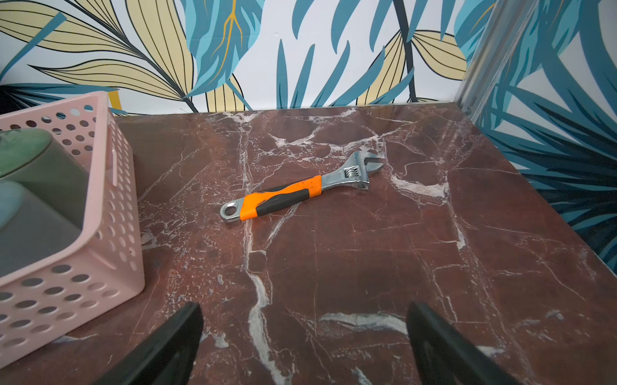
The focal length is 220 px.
How close are the fingertips to the orange-handled wrench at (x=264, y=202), distance-wise? Answer: About 15.3 cm from the orange-handled wrench.
How close are the fingertips to the green canister at (x=50, y=179), distance-wise? Answer: About 26.7 cm from the green canister at (x=50, y=179).
